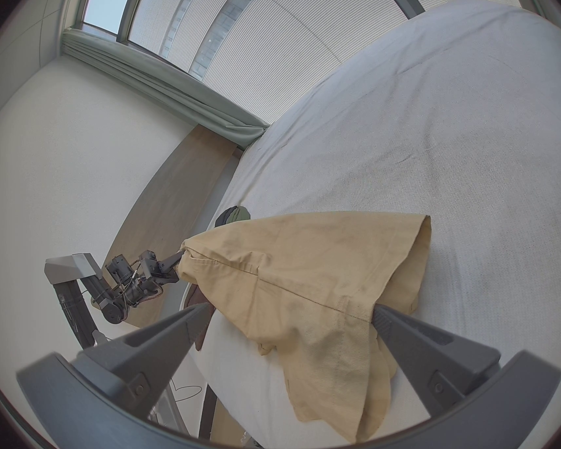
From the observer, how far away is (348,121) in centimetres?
36.0

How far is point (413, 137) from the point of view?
0.20 m

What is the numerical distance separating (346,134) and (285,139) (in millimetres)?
391

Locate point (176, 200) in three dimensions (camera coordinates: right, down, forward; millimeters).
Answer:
(-669, -146, 990)

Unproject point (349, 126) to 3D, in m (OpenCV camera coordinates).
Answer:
(0.163, -0.233, 0.349)

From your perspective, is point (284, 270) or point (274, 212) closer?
point (284, 270)

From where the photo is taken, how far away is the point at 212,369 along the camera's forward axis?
1.122 ft

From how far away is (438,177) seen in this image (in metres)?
0.15

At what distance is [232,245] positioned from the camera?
254 millimetres

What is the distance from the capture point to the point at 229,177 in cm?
129.9

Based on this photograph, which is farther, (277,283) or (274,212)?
(274,212)

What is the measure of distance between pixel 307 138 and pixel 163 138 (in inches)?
47.43

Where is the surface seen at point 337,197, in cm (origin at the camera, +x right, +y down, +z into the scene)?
(9.8, -4.6, 28.1)

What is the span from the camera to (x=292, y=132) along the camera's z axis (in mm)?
658

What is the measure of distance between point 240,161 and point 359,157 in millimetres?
1158

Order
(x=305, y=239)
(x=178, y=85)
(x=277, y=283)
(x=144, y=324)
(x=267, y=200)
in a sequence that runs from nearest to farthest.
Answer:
(x=277, y=283) < (x=305, y=239) < (x=267, y=200) < (x=144, y=324) < (x=178, y=85)

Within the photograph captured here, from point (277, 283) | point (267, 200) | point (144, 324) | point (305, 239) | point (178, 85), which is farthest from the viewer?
point (178, 85)

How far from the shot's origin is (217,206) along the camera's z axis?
117.7cm

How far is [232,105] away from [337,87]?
33.32 inches

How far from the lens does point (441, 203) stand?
14.0cm

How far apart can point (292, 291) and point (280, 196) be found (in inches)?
13.34

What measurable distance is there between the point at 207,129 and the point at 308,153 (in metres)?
1.23

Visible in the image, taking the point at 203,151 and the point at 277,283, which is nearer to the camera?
the point at 277,283
